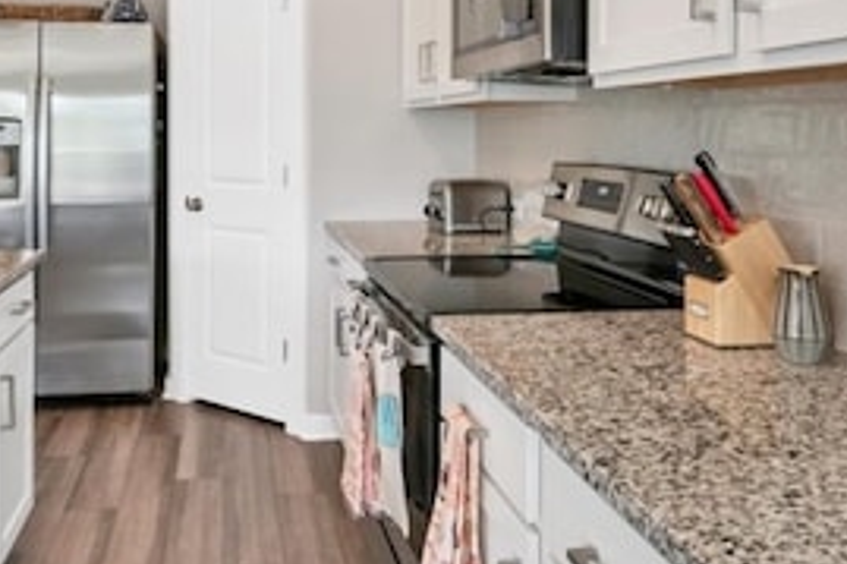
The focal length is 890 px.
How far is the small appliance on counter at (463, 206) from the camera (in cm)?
324.8
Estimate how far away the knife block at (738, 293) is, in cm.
146.6
